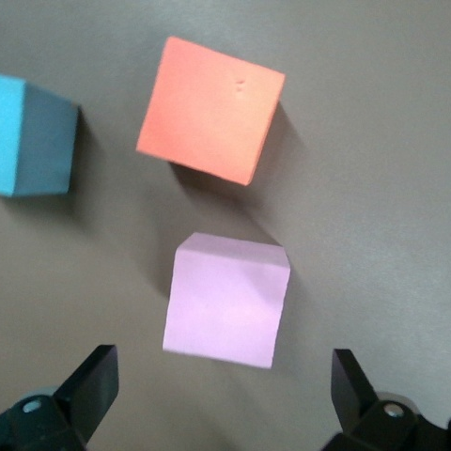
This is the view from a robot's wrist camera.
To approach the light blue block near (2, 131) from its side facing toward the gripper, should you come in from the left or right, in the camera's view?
right
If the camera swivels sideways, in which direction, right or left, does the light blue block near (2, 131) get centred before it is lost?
left
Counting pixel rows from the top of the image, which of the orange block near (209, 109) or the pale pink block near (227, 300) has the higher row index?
the pale pink block
